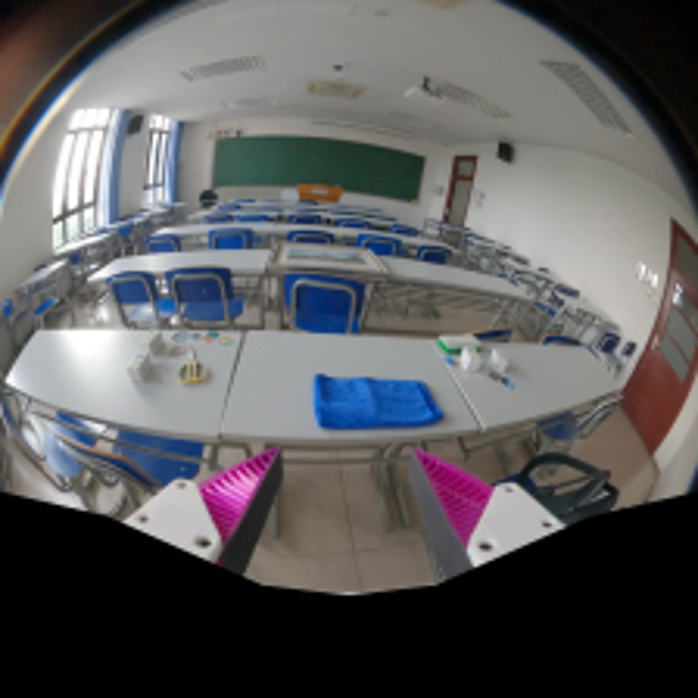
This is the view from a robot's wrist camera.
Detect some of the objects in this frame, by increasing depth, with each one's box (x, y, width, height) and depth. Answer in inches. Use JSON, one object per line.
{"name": "blue towel", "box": [315, 374, 127, 56], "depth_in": 23.9}
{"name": "blue chair", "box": [474, 327, 40, 16], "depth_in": 40.7}
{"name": "blue chair", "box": [106, 271, 68, 56], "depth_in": 44.7}
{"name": "blue chair", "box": [165, 268, 81, 59], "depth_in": 49.3}
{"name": "blue chair", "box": [284, 274, 81, 59], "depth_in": 51.2}
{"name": "blue chair", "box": [146, 237, 35, 15], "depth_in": 68.7}
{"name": "blue chair", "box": [209, 227, 43, 22], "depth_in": 79.5}
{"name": "blue chair", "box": [355, 234, 47, 22], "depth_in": 87.0}
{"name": "blue chair", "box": [418, 246, 34, 19], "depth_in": 88.6}
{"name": "black wall speaker", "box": [499, 143, 15, 19], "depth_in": 141.1}
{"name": "orange wooden podium", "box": [296, 184, 47, 19], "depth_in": 201.8}
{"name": "brown door", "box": [442, 156, 35, 68], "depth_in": 209.2}
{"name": "green chalkboard", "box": [215, 137, 209, 62], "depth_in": 234.8}

